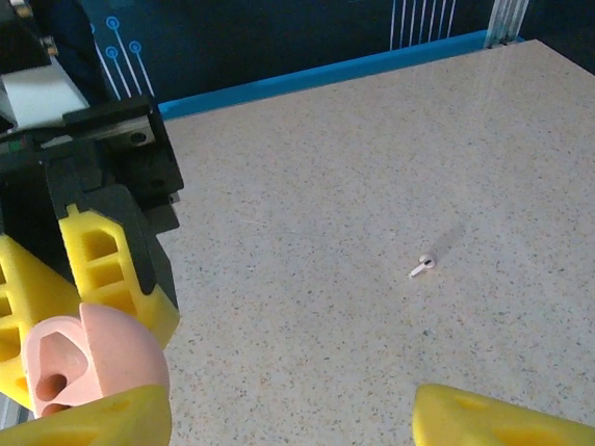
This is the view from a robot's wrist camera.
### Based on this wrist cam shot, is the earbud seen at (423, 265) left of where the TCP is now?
No.

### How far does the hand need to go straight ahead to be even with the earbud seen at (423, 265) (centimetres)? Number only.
28.9

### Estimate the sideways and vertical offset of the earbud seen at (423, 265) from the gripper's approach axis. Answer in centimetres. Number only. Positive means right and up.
13.6, -11.7

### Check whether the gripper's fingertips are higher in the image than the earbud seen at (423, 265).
No.

